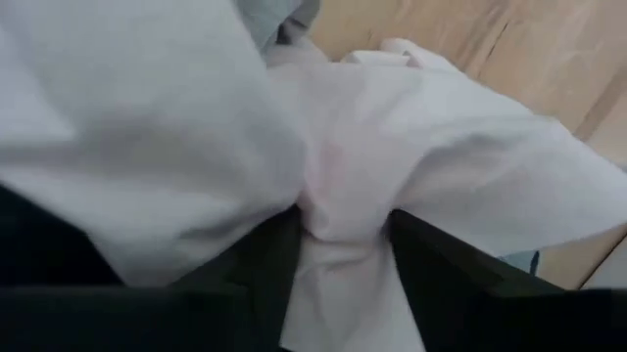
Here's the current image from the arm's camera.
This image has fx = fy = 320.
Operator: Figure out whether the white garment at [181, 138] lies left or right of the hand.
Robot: Left
